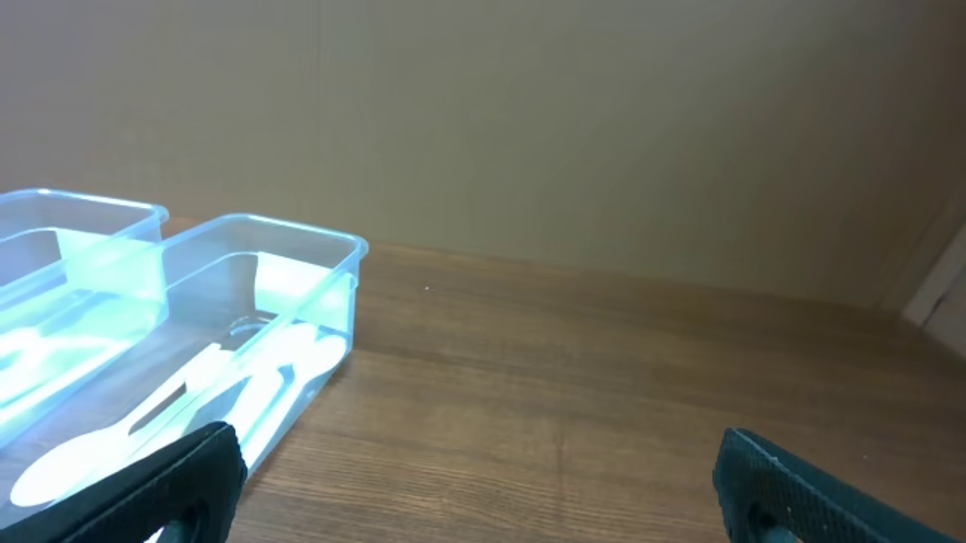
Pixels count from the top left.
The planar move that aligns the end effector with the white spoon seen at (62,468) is 24.4 cm to the left and 15.2 cm down.
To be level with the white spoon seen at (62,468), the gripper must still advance 13.6 cm.
